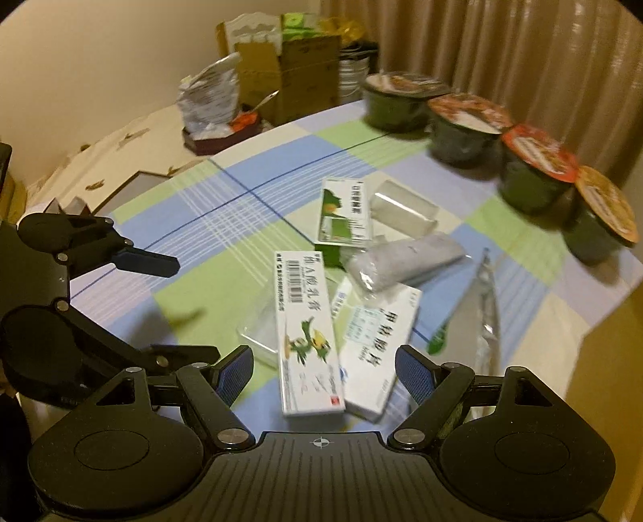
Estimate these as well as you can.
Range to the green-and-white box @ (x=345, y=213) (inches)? 12.3in.
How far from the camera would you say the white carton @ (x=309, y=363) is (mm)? 186mm.
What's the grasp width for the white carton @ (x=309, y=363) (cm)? 3.7cm.
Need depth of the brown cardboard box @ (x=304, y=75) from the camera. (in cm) 100.7cm.
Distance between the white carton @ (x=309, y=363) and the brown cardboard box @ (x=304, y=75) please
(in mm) 1191mm.
